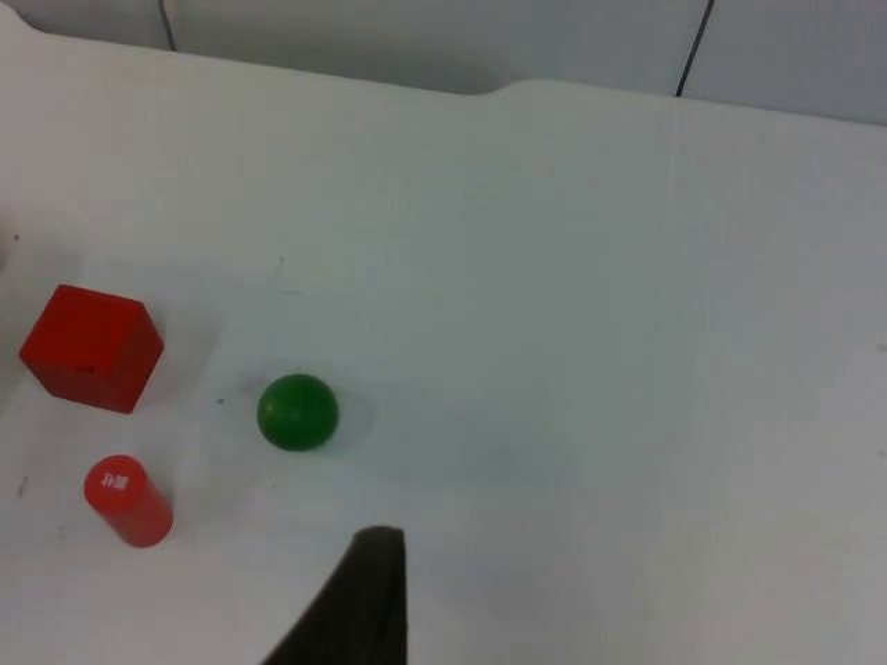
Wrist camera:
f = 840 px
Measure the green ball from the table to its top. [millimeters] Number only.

38

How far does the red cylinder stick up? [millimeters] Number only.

60

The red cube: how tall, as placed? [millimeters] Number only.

52

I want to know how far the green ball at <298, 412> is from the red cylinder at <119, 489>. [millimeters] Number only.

97

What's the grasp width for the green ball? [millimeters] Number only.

43

